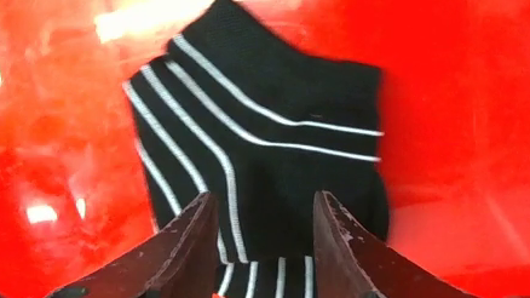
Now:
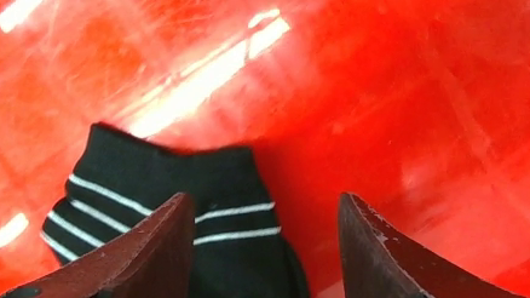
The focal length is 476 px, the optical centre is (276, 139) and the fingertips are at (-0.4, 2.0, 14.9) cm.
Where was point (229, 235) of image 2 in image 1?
[325, 149]
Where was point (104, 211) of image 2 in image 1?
[199, 84]
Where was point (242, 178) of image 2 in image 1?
[359, 98]
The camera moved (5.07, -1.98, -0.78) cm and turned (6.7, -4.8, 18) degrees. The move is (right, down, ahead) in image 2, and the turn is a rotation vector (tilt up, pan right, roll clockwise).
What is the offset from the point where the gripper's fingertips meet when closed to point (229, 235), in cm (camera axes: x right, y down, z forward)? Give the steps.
Same point in image 1: (325, 149)
Lens distortion: small
Without the rotation = (325, 149) rotated by (-6.7, 4.8, -18) degrees = (375, 182)
Shift in x = 375 - 229 = 146 px
Pixels from centre = 375 - 276 = 99 px
Depth = (focal length · move right - pixels from centre · move ahead) / shift = (476 · 5.07 - 99 · (-0.78)) / 146 = (2413.32 - (-77.22)) / 146 = 2490.54 / 146 = 17.1 cm
Right of the camera = (x - centre x) · depth / focal length = (229 - 276) · 17.1 / 476 = -1.7 cm
Down from the camera = (y - centre y) · depth / focal length = (235 - 139) · 17.1 / 476 = 3.4 cm
Offset = (right, down, depth) - fingertips = (-1.7, 3.4, 17.1) - (-0.4, 2.0, 14.9) = (-1.3, 1.4, 2.2) cm
If I closed now, would that point be between the fingertips? no
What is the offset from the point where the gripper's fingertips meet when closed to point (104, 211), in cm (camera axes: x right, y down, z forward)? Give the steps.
Same point in image 1: (199, 84)
Lens distortion: small
Without the rotation = (199, 84) rotated by (-6.7, 4.8, -18) degrees = (235, 159)
Shift in x = 235 - 104 = 131 px
Pixels from centre = 235 - 276 = -41 px
Depth = (focal length · move right - pixels from centre · move ahead) / shift = (476 · 5.07 - (-41) · (-0.78)) / 131 = (2413.32 - 31.98) / 131 = 2381.34 / 131 = 18.2 cm
Right of the camera = (x - centre x) · depth / focal length = (104 - 276) · 18.2 / 476 = -6.6 cm
Down from the camera = (y - centre y) · depth / focal length = (211 - 139) · 18.2 / 476 = 2.8 cm
Offset = (right, down, depth) - fingertips = (-6.6, 2.8, 18.2) - (-0.4, 2.0, 14.9) = (-6.2, 0.8, 3.3) cm
If I closed now, would that point be between the fingertips? no
